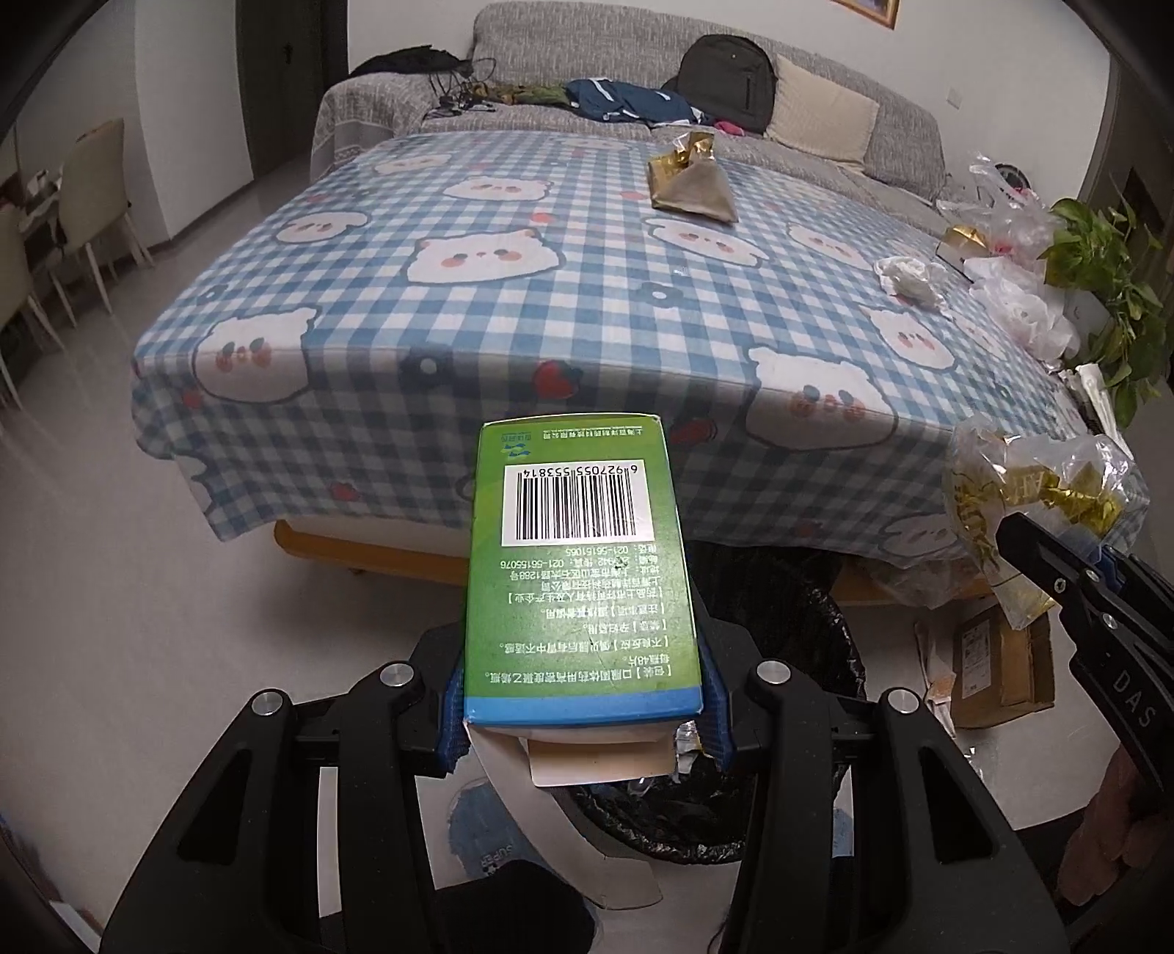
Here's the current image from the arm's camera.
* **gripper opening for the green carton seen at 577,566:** 4.6 centimeters
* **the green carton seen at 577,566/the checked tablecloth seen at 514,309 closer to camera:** the green carton
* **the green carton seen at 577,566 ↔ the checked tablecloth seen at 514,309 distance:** 18.3 centimeters
